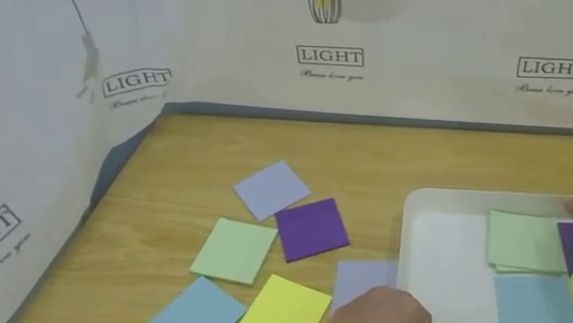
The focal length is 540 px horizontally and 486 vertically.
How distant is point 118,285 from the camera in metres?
0.668

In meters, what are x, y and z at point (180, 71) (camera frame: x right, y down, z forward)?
(-0.139, -0.135, 0.741)

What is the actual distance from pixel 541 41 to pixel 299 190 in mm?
373

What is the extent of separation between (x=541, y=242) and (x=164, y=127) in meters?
0.557

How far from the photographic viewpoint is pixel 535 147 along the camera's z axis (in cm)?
72.0

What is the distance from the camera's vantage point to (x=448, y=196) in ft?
2.014

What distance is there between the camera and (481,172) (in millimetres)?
684

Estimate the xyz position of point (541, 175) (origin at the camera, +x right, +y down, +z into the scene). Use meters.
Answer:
(0.327, 0.024, 0.663)

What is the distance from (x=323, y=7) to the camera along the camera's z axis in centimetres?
65.3

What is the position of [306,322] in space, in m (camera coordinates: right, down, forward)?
(0.025, 0.180, 0.598)

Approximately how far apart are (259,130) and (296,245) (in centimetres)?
23.3

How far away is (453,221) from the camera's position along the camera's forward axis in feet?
2.012

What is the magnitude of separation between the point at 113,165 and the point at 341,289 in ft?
1.232

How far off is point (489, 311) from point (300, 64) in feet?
1.328

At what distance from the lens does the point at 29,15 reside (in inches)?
21.39

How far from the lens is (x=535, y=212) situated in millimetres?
610

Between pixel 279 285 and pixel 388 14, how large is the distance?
0.370 m

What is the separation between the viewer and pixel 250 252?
65.4 cm
